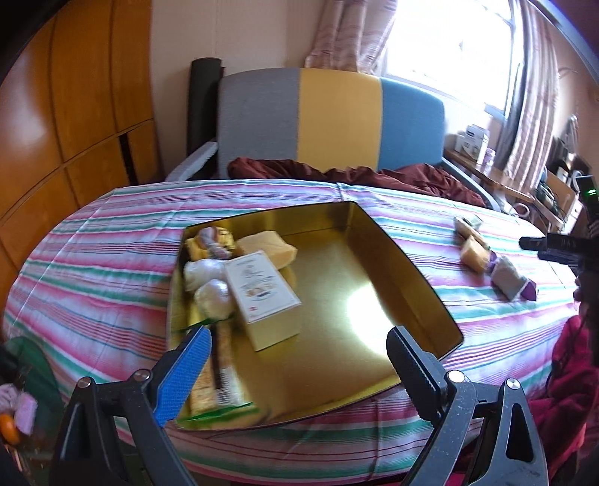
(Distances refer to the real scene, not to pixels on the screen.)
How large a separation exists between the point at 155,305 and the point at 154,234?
18.2 centimetres

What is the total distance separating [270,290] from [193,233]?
0.564 ft

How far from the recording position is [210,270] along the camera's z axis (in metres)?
0.266

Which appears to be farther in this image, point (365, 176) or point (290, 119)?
point (290, 119)

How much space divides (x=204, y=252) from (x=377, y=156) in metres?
0.955

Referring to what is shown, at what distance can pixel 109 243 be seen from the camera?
1.182 feet

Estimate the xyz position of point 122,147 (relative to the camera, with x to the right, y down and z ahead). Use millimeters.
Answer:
(-878, -573, 788)

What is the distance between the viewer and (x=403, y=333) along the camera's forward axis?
0.307ft

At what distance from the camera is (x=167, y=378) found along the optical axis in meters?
0.066

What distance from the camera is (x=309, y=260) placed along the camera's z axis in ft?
1.088

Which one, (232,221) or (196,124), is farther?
(196,124)

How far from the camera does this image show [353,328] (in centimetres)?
25.1

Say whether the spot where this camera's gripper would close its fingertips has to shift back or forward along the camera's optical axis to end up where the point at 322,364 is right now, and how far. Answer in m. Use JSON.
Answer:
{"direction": "forward", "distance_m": 0.088}

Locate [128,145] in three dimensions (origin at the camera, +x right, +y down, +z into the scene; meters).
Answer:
(-0.841, -0.577, 0.796)

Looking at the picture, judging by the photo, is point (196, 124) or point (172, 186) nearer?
point (172, 186)

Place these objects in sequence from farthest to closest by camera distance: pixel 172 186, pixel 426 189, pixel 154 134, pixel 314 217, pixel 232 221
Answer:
pixel 154 134
pixel 426 189
pixel 172 186
pixel 314 217
pixel 232 221

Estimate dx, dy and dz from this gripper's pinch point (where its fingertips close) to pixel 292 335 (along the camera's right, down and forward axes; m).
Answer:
(-0.006, 0.043, 0.106)

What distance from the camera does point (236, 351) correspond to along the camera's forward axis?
22.5cm

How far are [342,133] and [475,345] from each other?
95.9 centimetres

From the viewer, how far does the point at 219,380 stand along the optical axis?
0.177m

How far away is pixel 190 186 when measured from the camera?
520 mm

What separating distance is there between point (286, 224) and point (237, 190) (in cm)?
20.7

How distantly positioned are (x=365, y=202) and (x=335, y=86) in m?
0.724

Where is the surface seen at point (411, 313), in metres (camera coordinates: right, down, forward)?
(0.145, 0.066, 0.262)

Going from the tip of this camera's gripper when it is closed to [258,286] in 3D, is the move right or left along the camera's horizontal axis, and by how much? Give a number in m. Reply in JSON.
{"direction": "left", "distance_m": 0.039}

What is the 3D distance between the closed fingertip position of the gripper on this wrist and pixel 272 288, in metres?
0.096

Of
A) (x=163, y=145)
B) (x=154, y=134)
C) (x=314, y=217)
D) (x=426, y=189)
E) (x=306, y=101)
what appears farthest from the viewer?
(x=163, y=145)
